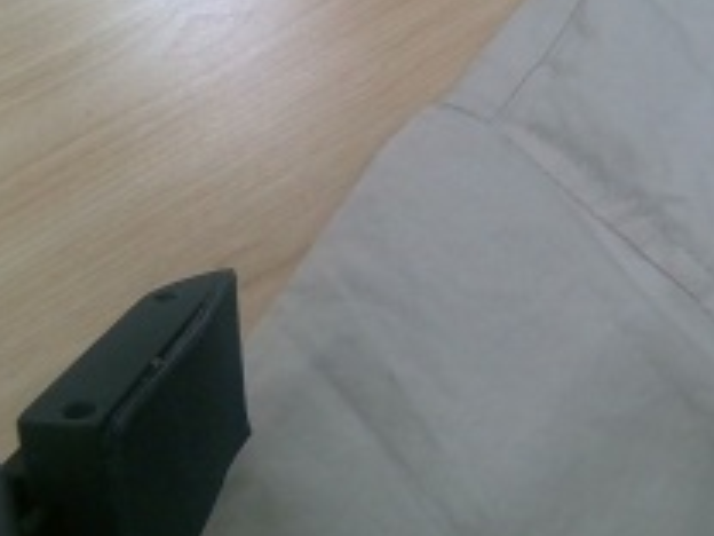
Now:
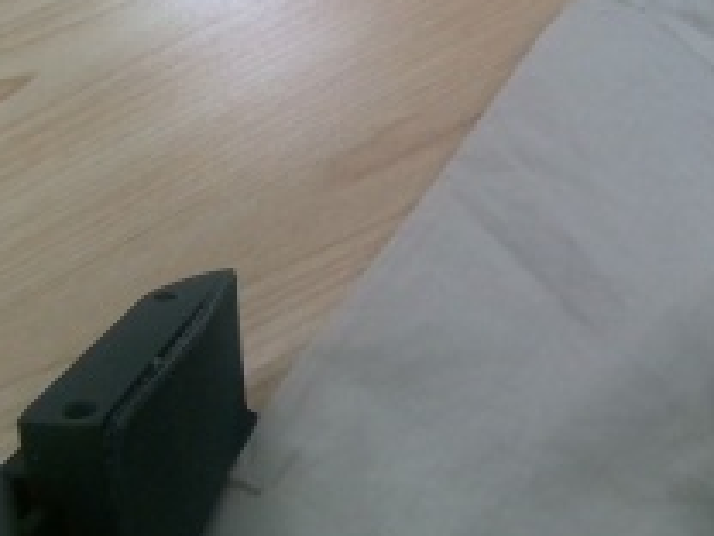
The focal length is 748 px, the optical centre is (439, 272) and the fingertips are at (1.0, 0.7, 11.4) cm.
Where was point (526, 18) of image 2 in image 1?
[378, 130]
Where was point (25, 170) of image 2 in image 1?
out of view
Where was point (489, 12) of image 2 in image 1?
[340, 124]
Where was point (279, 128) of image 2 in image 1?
[116, 264]
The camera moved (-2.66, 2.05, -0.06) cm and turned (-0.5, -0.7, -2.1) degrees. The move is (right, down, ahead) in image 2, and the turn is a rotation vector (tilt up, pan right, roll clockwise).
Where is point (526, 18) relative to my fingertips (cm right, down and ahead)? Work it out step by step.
In image 1: (378, 130)
Lens distortion: small
Corrected for the turn = (378, 130) rotated by (0.5, 0.7, 2.1) degrees = (392, 121)
Disparity in x = 392 - 526 = -134 px
Pixels from centre = 392 - 439 = -47 px
Depth = (focal length * move right - pixels from centre * move ahead) / disparity = (748 * (-2.66) - (-47) * (-0.06)) / (-134) = (-1989.68 - 2.82) / (-134) = -1992.5 / (-134) = 14.9 cm
Right of the camera = (x - centre x) * depth / focal length = (526 - 439) * 14.9 / 748 = 1.7 cm
Down from the camera = (y - centre y) * depth / focal length = (18 - 272) * 14.9 / 748 = -5.1 cm
Offset = (right, down, depth) - fingertips = (1.7, -5.1, 14.9) - (1.0, 0.7, 11.4) = (0.7, -5.8, 3.5) cm
Between the fingers? no
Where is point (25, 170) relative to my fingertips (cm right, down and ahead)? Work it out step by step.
In image 1: out of view, so can't triangulate
Depth by eye ≈ 12.9 cm
Right of the camera = (x - centre x) * depth / focal length = (25 - 439) * 12.9 / 748 = -7.1 cm
Down from the camera = (y - centre y) * depth / focal length = (170 - 272) * 12.9 / 748 = -1.8 cm
Offset = (right, down, depth) - fingertips = (-7.1, -1.8, 12.9) - (1.0, 0.7, 11.4) = (-8.1, -2.5, 1.5) cm
Between the fingers? no
